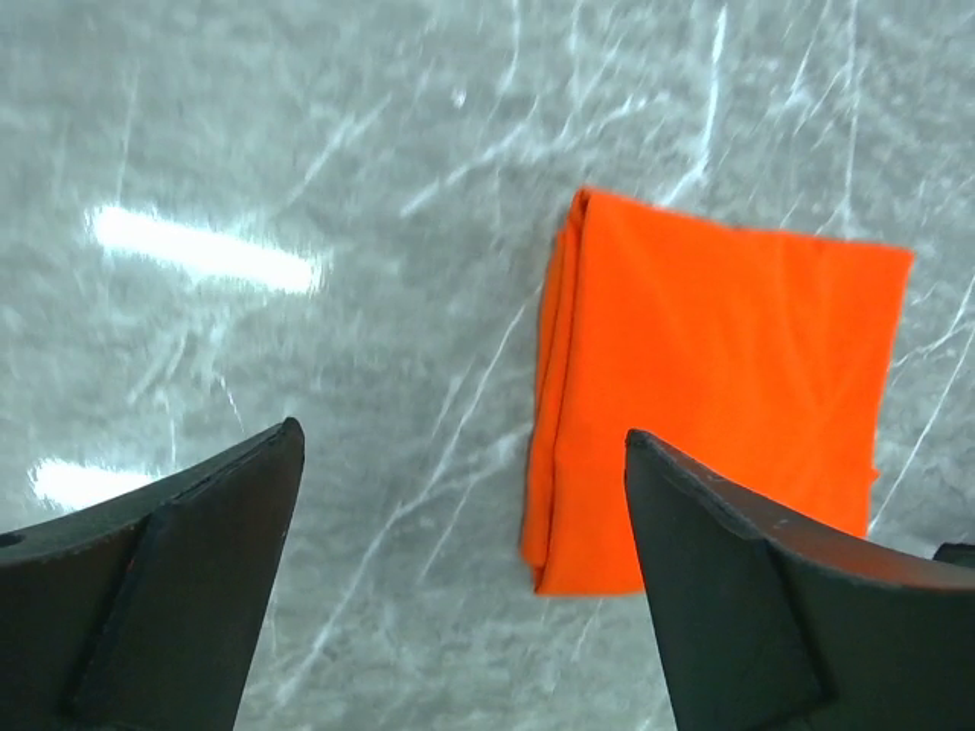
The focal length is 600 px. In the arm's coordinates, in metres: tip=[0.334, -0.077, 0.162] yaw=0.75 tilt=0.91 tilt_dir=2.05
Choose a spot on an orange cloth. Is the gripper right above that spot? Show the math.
Orange cloth: at (739, 343)
Going straight down, the gripper lands at: (372, 398)
Error right in the image: about 0.200 m
Error up in the image: about 0.031 m
Image right, in the arm's axes = (cos(yaw), sin(yaw)) = (cos(0.75), sin(0.75)) = (0.732, 0.682)
Image up, in the arm's axes = (-sin(yaw), cos(yaw)) = (-0.682, 0.732)
Move = error right * image right + error up * image up = 0.200 * (0.732, 0.682) + 0.031 * (-0.682, 0.732) = (0.125, 0.159) m
New position = tip + move = (0.334, -0.077) + (0.125, 0.159) = (0.459, 0.082) m
Length of the move = sqrt(0.125^2 + 0.159^2) = 0.202 m
Lined up (within 0.02 m)? 0.202 >= 0.02, so no
